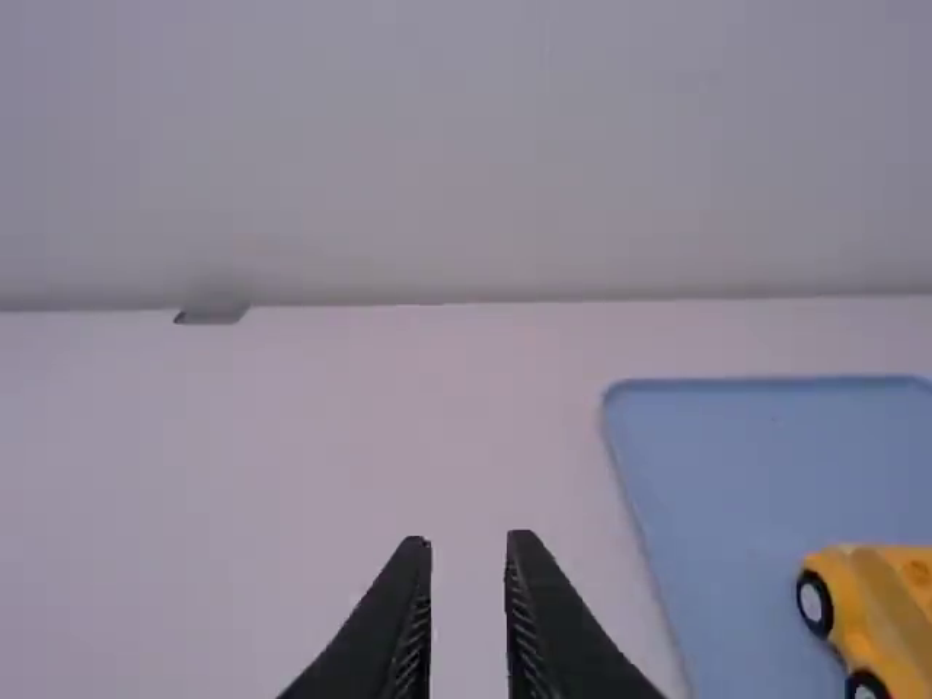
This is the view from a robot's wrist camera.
How far should the end effector advance along its axis to be level with the yellow car at 883,619, in inches?
Answer: 3.8 inches.
In the gripper's frame of reference, is the yellow car at 883,619 up or down from the jaws' axis, and how much, in inches?
Answer: 5.2 inches down.
The yellow car at 883,619, left or right of the fingertips, and how much, in inches?
Answer: 6.9 inches to the right.
